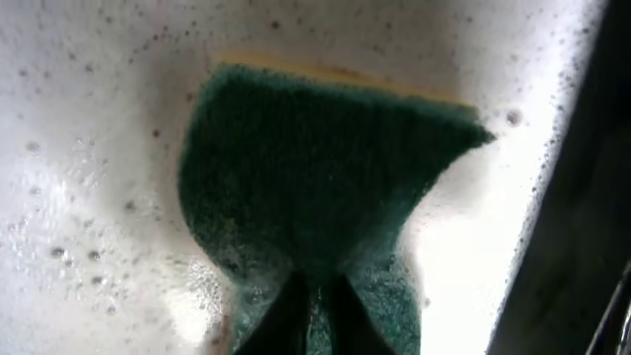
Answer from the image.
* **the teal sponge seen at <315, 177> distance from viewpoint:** 4 inches.
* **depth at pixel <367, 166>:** 4 inches.
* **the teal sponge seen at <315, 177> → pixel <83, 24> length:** 3 inches.
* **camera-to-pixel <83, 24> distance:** 3 inches.
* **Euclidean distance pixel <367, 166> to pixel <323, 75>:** 1 inch.
